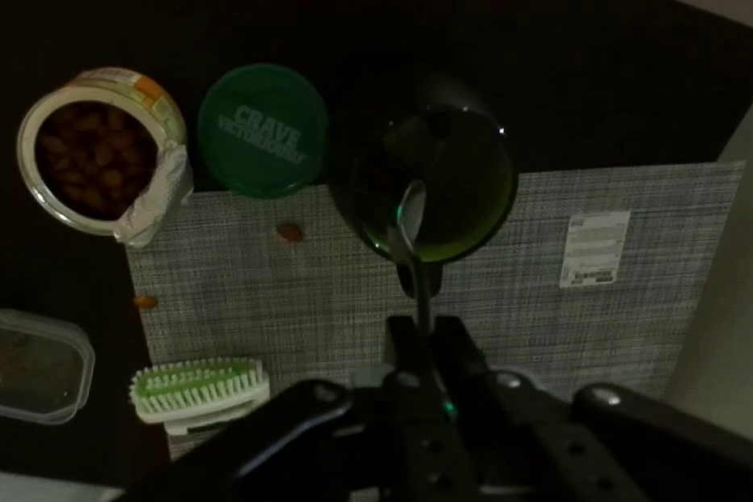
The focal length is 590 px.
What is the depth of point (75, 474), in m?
0.535
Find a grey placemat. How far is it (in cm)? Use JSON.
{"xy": [282, 301], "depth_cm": 45.0}
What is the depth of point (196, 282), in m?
0.438
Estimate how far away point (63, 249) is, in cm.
42.0
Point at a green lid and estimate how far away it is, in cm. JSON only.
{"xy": [264, 111], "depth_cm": 37.6}
